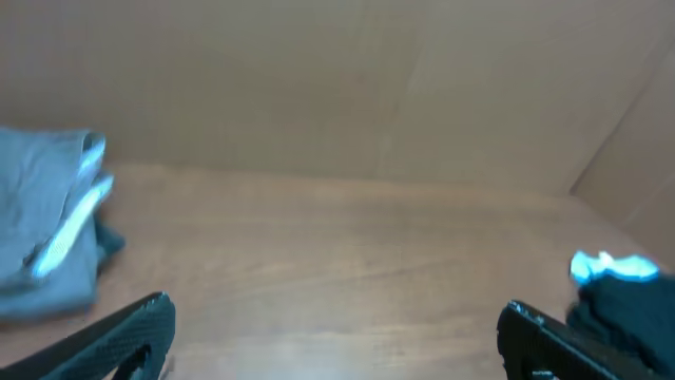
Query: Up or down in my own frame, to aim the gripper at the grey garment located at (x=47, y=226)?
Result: You'd move down.
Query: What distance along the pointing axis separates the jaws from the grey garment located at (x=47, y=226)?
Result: Approx. 10.3 inches.
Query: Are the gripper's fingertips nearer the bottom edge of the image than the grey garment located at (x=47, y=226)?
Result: Yes.
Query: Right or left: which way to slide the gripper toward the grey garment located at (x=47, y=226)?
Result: Pretty sure it's left.
